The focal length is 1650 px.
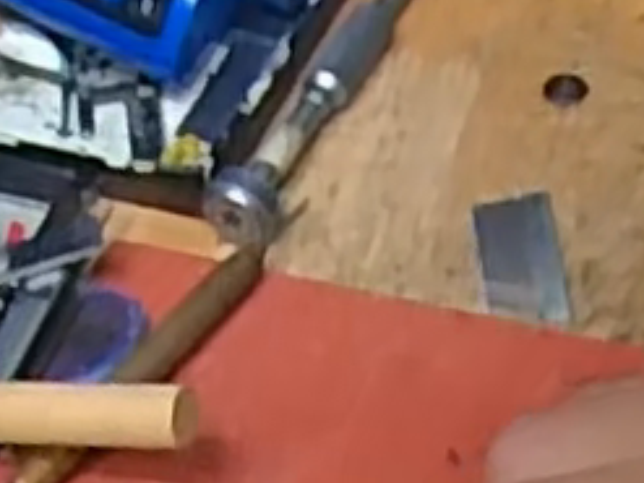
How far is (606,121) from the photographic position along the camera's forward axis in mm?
397

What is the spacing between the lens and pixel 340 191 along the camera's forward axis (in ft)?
1.280

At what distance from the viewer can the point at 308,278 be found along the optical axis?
14.52 inches

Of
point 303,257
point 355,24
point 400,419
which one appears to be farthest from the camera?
point 355,24

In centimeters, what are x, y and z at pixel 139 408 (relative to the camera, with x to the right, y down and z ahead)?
(-3.4, 3.1, 30.2)

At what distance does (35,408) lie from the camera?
31.3 centimetres

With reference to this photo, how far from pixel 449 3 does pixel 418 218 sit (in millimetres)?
79

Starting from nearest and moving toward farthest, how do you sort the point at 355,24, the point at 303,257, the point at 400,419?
the point at 400,419
the point at 303,257
the point at 355,24

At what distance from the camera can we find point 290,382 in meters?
0.343

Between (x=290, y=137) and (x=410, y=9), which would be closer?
(x=290, y=137)

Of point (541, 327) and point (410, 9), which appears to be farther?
point (410, 9)

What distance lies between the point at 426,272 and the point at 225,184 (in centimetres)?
5.0

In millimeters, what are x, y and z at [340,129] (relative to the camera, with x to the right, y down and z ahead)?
(4, -28, 404)

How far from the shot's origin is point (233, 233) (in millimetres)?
376

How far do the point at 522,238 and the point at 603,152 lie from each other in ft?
0.107

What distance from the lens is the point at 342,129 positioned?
404 millimetres

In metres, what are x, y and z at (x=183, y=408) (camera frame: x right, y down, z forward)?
(-0.025, 0.030, 0.300)

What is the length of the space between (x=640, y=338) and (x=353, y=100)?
3.88 inches

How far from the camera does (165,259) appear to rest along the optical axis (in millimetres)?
374

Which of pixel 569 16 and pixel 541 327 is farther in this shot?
pixel 569 16

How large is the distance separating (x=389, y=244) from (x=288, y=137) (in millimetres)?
36

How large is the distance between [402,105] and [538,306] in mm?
72

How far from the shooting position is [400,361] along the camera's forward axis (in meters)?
0.346
